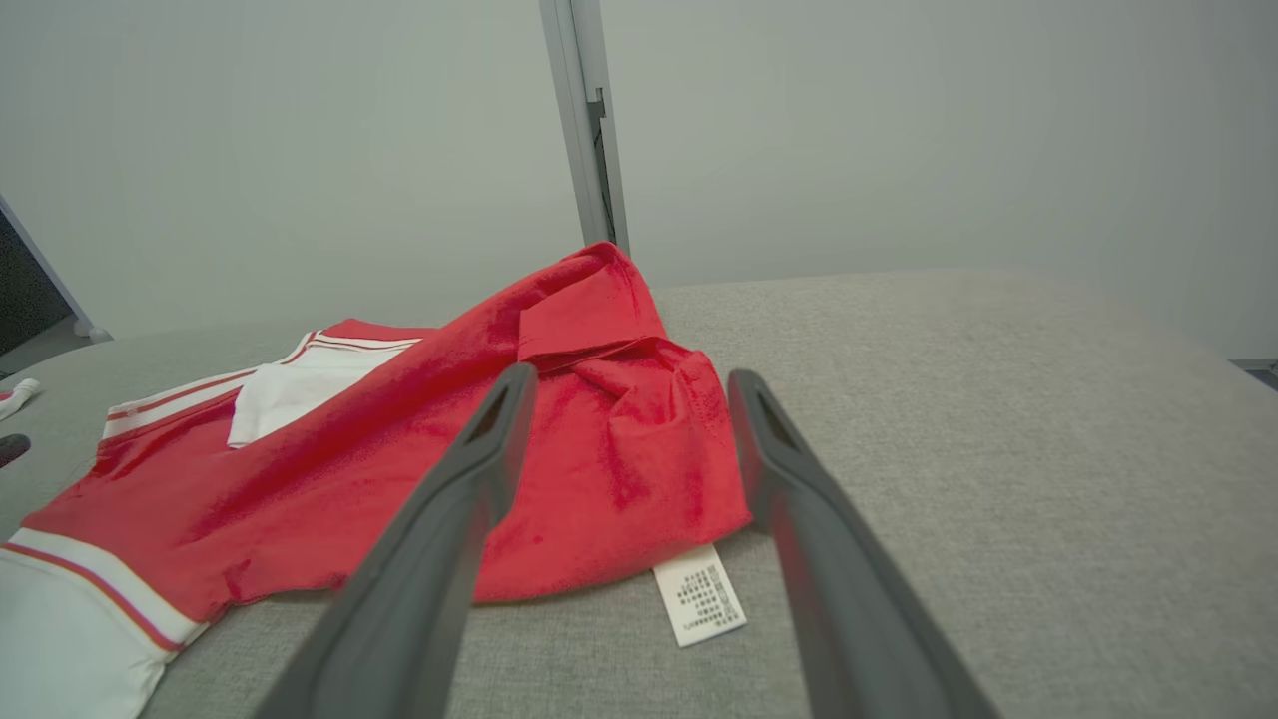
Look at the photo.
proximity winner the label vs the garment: the label
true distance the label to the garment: 17 cm
